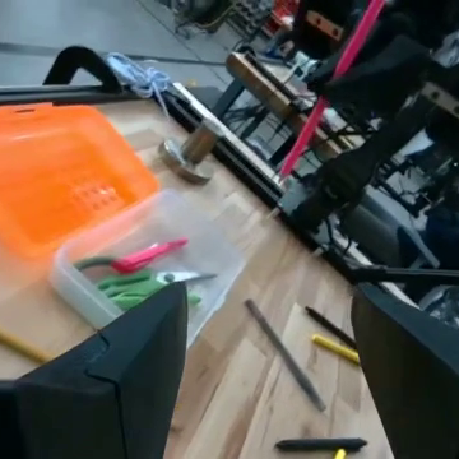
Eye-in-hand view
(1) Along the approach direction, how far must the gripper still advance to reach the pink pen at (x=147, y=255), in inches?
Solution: 11.4 inches
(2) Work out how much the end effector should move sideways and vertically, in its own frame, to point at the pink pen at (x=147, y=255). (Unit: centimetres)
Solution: 10.4 centimetres left, 10.8 centimetres down
